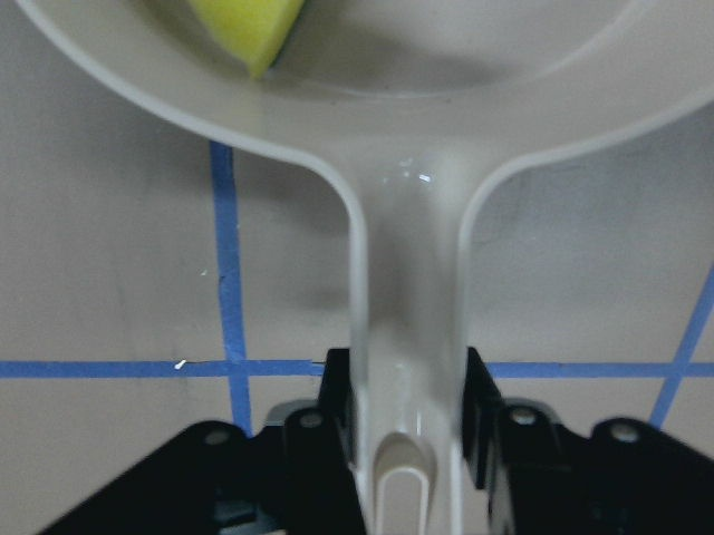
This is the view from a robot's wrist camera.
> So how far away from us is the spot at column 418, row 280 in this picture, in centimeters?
15.6 cm
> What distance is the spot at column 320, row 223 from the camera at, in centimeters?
22.7 cm
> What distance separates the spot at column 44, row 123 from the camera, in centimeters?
20.4 cm
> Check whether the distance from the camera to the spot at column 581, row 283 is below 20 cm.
No
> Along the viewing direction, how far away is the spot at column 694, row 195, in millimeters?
235 mm
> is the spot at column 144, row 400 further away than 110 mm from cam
Yes
